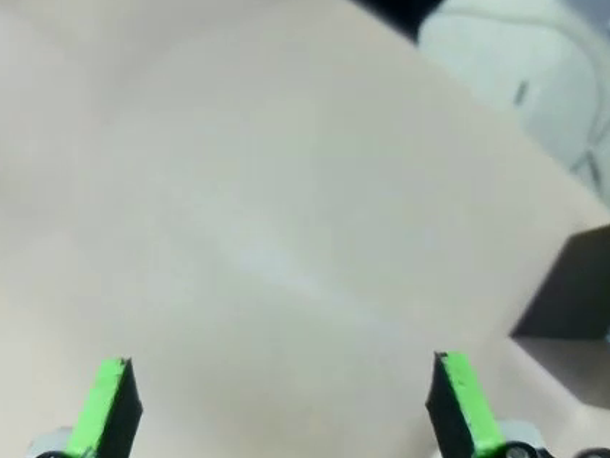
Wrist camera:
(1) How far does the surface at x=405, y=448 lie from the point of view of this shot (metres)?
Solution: 0.40 metres.
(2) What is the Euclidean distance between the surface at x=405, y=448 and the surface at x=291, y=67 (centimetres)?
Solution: 33 centimetres.
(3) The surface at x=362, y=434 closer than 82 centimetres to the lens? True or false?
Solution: True.
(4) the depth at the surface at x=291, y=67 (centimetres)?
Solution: 44 centimetres.
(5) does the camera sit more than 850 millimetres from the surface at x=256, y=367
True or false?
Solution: False.
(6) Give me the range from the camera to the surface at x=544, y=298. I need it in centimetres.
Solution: 41 centimetres.
